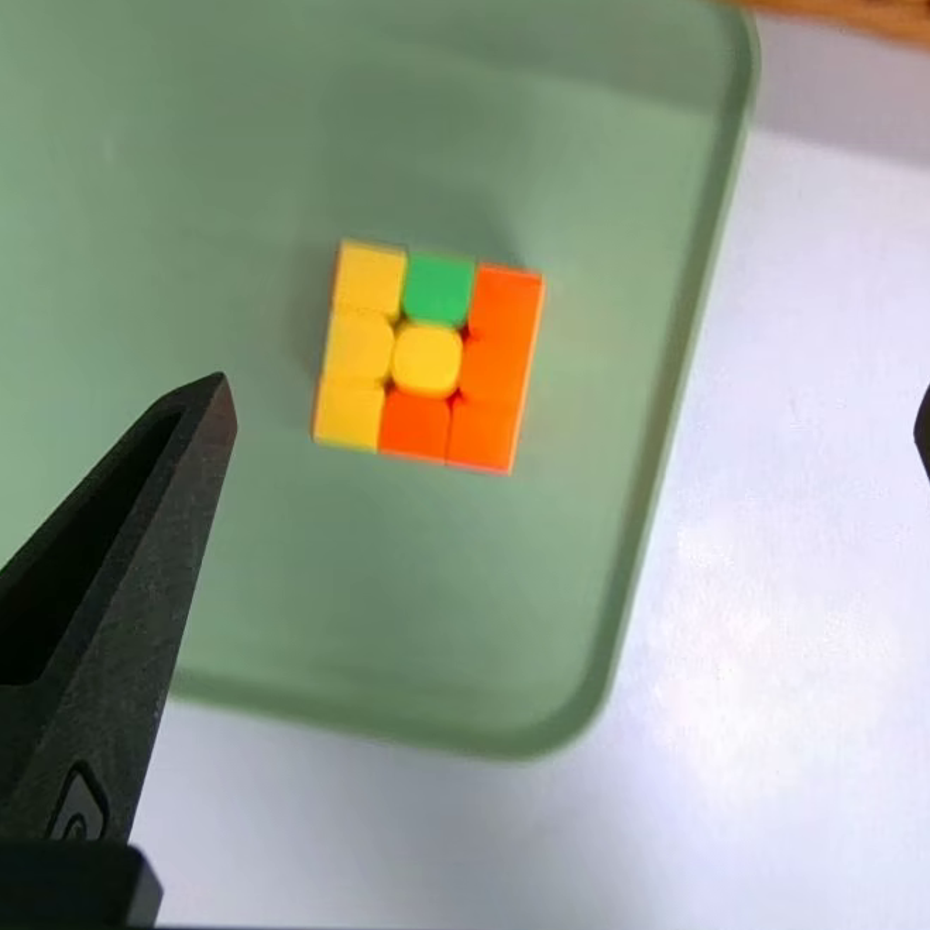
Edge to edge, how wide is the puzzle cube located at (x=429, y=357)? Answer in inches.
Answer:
2.2 in
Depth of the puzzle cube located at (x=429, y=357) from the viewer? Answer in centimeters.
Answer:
25.4 cm
